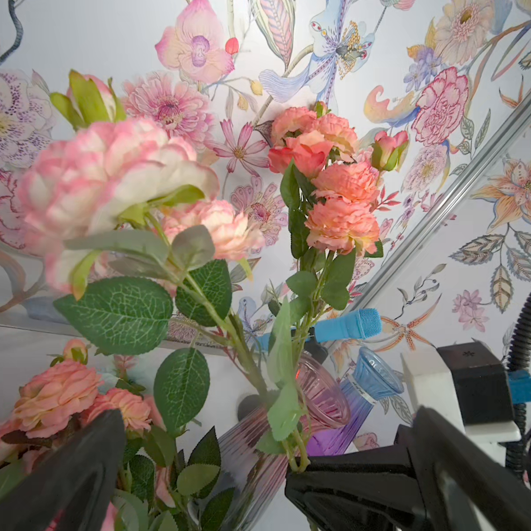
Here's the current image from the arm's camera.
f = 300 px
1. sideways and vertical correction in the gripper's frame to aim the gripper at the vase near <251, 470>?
left by 0.8 in and down by 11.1 in
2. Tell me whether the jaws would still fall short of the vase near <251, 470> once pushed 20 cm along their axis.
nope
